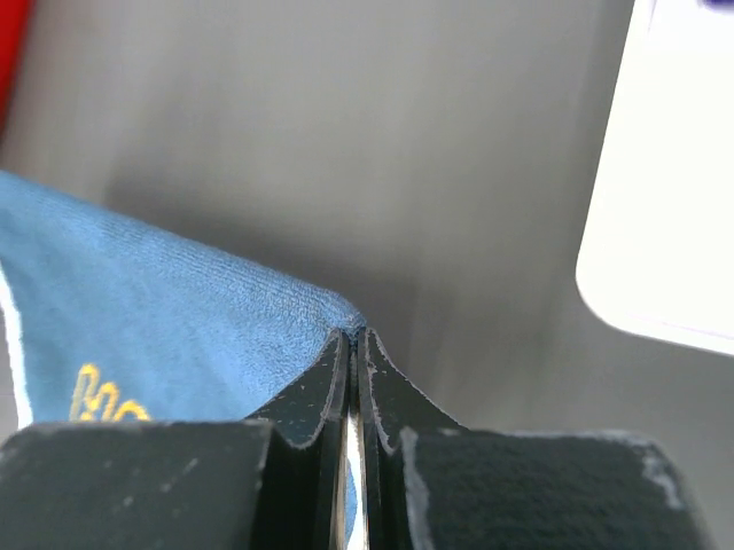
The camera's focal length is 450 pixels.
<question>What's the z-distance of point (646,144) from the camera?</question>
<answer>139 millimeters</answer>
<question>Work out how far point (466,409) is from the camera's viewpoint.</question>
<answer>183 millimeters</answer>
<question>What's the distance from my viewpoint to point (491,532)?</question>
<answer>29 millimeters</answer>
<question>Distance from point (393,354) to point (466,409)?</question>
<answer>39 millimeters</answer>
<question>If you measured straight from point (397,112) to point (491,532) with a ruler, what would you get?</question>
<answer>208 millimeters</answer>
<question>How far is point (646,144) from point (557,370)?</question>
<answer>84 millimeters</answer>
